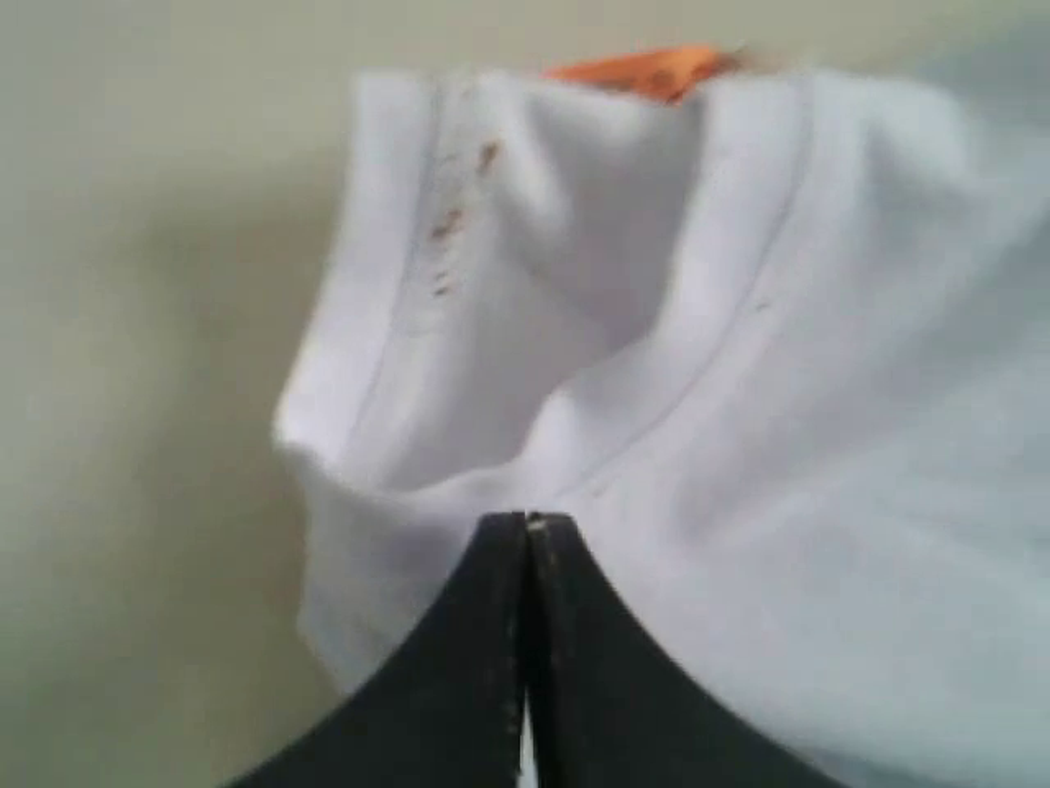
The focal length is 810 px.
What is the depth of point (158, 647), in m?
0.162
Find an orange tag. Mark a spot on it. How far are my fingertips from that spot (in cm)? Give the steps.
Where the fingertips would meet: at (533, 573), depth ≈ 12.0 cm
Orange tag: at (648, 69), depth ≈ 18.3 cm
Forward = object depth - fingertip depth = 18.3 - 12.0 = 6.3 cm
Right of the fingertips ≈ 2.7 cm
Down from the fingertips ≈ -9.7 cm
Total distance = √(forward² + right² + down²) = √(6.3² + 2.7² + (-9.7)²) = 11.9 cm
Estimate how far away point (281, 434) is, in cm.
16.4
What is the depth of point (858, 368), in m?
0.172
